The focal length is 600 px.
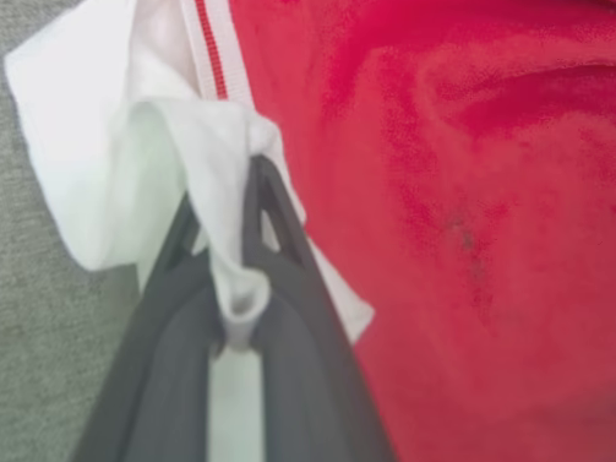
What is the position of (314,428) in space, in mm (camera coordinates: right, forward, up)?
(0, 66, -20)

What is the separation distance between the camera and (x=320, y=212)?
5.98 inches

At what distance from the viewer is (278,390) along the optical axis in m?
0.069

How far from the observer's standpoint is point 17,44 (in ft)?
0.431

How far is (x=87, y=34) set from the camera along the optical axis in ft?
0.438

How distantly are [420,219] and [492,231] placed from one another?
0.077ft

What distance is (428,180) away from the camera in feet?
0.540

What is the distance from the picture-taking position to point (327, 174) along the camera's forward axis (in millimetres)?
154

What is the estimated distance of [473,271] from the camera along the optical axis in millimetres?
169

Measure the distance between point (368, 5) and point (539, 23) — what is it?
5.9 centimetres

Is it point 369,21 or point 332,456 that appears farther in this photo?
point 369,21

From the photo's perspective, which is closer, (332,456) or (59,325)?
(332,456)

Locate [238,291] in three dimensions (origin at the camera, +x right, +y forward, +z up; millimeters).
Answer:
(-9, 74, -7)

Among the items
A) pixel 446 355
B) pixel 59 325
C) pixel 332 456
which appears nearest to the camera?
pixel 332 456

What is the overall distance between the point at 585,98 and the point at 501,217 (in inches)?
2.10

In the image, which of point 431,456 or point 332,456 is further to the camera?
point 431,456

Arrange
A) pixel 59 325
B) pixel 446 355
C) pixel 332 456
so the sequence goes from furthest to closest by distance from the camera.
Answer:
pixel 446 355
pixel 59 325
pixel 332 456

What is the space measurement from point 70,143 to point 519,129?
0.127 m

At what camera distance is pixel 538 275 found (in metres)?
0.176

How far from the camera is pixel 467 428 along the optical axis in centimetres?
16.1

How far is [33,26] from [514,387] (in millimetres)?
152

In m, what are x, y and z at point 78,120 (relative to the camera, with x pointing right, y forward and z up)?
(-0.051, 0.129, 0.024)

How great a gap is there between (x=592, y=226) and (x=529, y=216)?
22 millimetres
